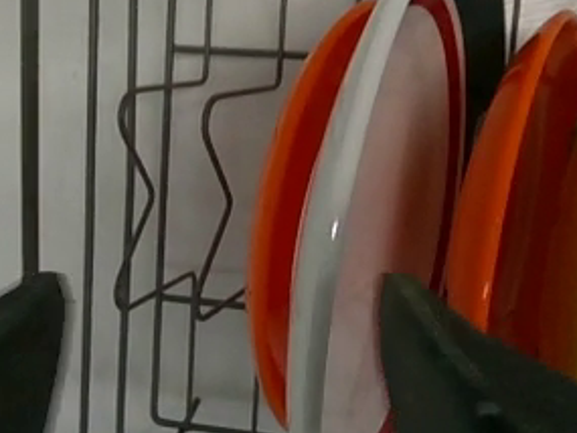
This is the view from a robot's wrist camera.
How far away does pixel (173, 201) sit from the point where this was shot?
~35.8 centimetres
Is pixel (138, 3) nearer than 79 centimetres to the camera or not? Return a boolean.
True
orange plate visible? Return a boolean.
True
